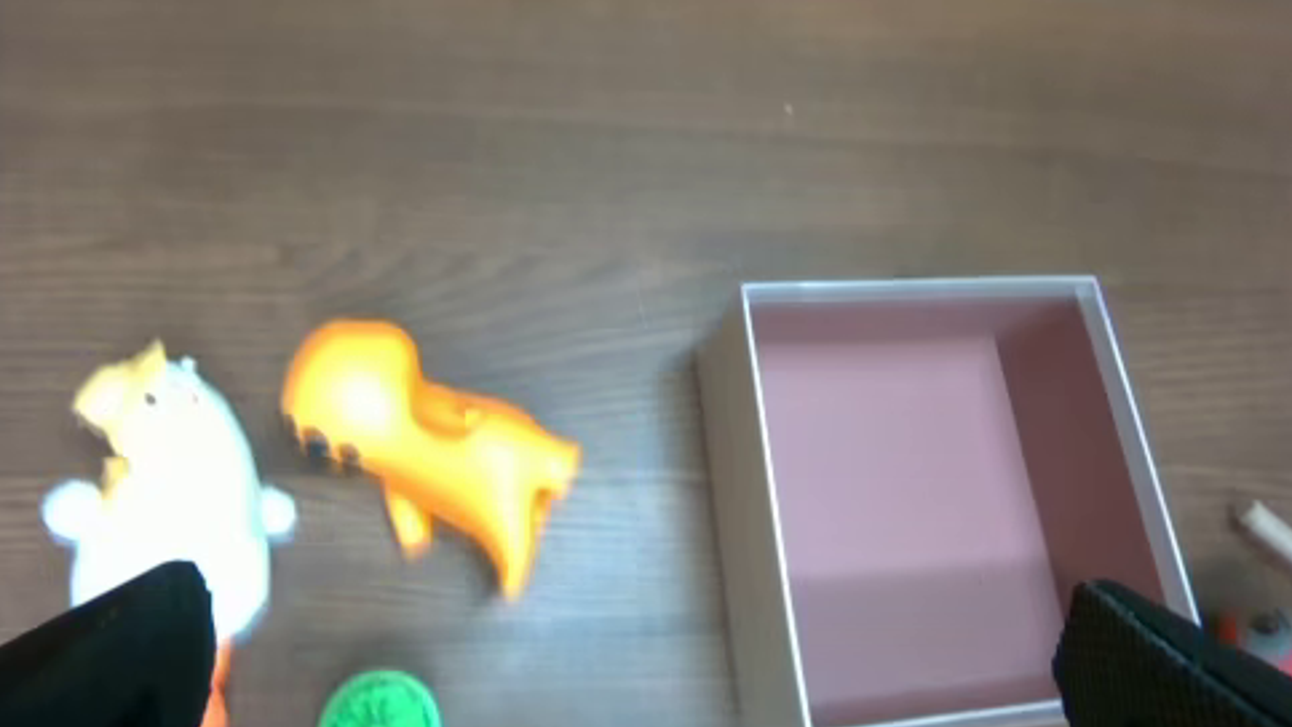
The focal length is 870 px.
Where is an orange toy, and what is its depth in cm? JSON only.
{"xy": [472, 469], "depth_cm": 38.0}
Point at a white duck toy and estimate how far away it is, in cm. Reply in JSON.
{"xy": [183, 506], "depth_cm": 35.2}
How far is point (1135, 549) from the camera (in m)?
0.414
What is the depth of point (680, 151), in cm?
53.1
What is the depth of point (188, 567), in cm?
9.0
